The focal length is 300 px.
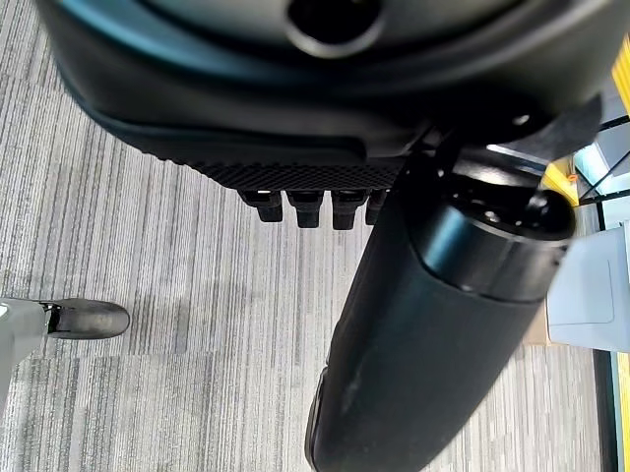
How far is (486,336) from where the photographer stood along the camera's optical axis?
0.208 ft

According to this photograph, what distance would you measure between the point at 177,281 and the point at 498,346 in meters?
0.62

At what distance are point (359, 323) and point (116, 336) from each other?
2.039 ft

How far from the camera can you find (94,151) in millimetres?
549

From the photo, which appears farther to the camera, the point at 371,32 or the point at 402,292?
the point at 402,292

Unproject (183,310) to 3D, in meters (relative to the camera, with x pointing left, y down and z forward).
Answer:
(0.289, 0.117, 0.589)

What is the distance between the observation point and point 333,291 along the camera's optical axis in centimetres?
82.5

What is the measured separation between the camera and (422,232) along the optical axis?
0.06 m

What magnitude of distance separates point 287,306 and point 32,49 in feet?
2.24

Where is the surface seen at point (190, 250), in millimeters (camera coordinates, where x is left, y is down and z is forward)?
(282, 0, 603)

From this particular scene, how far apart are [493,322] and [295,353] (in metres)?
0.71

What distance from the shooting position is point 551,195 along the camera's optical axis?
0.199ft

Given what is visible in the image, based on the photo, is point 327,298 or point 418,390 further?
point 327,298

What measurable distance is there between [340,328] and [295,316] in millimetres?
667

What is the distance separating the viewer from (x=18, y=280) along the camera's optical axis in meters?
0.48

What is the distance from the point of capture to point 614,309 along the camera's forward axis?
4.272 ft

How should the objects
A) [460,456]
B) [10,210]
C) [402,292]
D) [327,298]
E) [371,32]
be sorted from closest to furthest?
[371,32] < [402,292] < [10,210] < [327,298] < [460,456]

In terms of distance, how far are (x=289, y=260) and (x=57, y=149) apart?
0.48m

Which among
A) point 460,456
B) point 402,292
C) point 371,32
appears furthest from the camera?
point 460,456

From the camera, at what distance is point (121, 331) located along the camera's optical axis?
0.54 meters

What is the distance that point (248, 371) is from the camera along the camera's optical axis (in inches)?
25.39

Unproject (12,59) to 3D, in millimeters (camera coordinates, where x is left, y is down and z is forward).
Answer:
(550, -330, 497)
